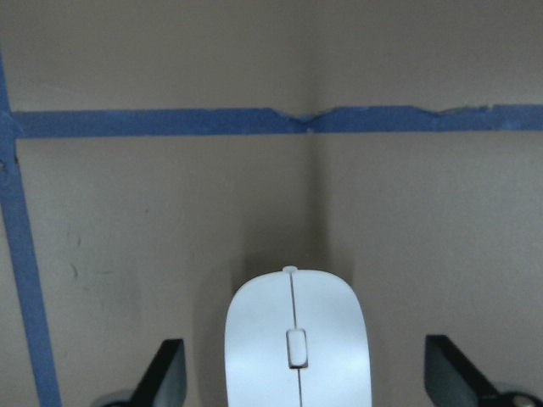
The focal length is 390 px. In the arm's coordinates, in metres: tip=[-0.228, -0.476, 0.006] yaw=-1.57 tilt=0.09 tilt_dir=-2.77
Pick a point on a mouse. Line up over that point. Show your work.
Mouse: pixel (296, 338)
Spot straight below the gripper: (302, 345)
Offset right in the picture: about -0.003 m
Offset up in the picture: about 0.008 m
Picture right, in the arm's axes = (cos(yaw), sin(yaw)) = (cos(-1.57), sin(-1.57)) = (0.001, -1.000)
Picture up, in the arm's axes = (-sin(yaw), cos(yaw)) = (1.000, 0.001)
Move = offset right * picture right + offset up * picture up = -0.003 * (0.001, -1.000) + 0.008 * (1.000, 0.001) = (0.008, 0.003) m
New position = tip + move = (-0.228, -0.476) + (0.008, 0.003) = (-0.220, -0.473) m
Length of the move = sqrt(0.008^2 + 0.003^2) = 0.009 m
Lined up before moving (within 0.02 m)? 0.009 < 0.02, so yes
